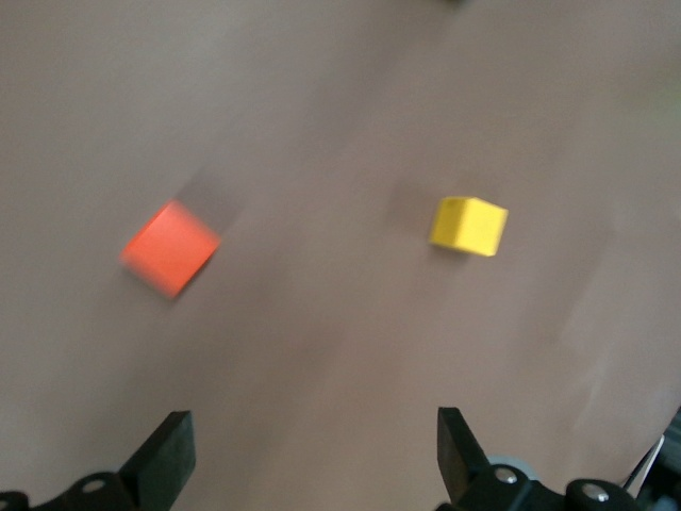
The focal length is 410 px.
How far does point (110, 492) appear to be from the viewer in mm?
100

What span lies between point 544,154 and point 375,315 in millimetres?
288

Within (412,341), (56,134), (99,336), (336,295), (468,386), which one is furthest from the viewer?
(468,386)

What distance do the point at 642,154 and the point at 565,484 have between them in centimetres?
47.6

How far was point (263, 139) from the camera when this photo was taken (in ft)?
1.216

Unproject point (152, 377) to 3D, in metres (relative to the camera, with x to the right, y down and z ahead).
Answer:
(-0.167, 0.103, 0.359)

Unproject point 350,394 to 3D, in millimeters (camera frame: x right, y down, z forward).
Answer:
(7, 142, 435)

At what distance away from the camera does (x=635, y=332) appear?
23.72 inches

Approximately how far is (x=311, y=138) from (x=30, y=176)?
22.7 cm

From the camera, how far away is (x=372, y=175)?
16.36 inches

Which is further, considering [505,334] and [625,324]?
[625,324]

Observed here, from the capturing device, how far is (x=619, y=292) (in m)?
0.579

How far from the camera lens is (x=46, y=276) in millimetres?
321

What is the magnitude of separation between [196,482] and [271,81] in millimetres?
377

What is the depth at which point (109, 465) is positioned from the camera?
35.4 cm

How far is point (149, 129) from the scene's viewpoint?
33.5 centimetres

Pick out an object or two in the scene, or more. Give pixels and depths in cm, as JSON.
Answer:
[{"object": "orange cube", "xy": [170, 248], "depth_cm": 31.2}]

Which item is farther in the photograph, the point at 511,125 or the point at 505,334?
the point at 505,334
